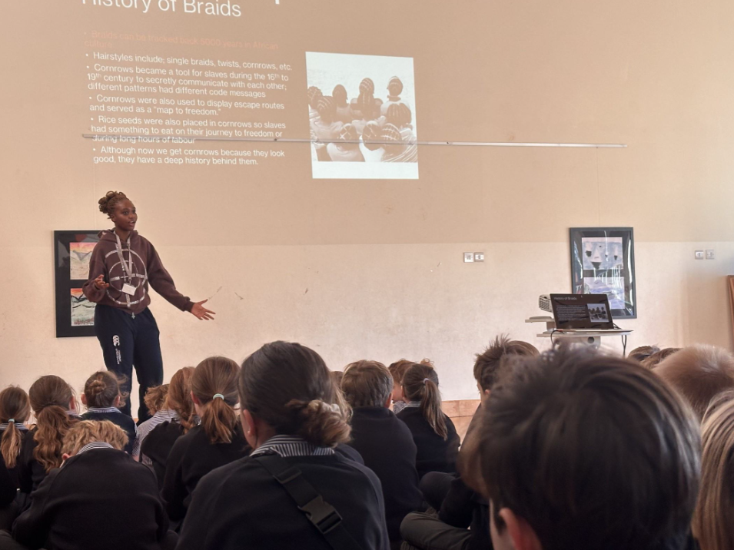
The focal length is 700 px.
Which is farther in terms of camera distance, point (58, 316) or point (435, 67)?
point (435, 67)

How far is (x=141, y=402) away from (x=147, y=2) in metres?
3.38

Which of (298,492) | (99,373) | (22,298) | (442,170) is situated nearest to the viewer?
(298,492)

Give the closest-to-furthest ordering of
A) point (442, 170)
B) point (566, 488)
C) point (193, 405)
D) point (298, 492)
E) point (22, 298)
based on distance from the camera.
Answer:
point (566, 488), point (298, 492), point (193, 405), point (22, 298), point (442, 170)

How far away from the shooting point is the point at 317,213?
6239 mm

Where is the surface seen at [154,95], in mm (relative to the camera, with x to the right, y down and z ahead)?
(-1756, -1486, 5812)

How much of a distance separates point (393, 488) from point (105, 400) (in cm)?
140

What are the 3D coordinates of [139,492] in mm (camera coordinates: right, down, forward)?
(-654, 624, 2019)

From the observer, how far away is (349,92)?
6365mm

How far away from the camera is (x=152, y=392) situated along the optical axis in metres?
3.32

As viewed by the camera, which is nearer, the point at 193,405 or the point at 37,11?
the point at 193,405

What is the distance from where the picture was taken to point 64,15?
18.5ft

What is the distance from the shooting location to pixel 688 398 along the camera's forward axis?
1.54 metres

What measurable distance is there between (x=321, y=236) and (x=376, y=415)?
12.6 ft

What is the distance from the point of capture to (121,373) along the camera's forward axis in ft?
14.2

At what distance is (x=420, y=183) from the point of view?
6.49 meters

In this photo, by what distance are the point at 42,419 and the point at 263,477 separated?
1667 millimetres

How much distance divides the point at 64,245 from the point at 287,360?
15.5 ft

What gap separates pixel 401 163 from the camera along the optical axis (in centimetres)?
646

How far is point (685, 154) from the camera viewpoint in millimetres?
7111

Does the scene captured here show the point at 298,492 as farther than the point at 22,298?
No

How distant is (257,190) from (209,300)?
1.03 meters

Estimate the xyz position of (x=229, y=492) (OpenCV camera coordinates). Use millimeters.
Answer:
(-253, 401, 1292)
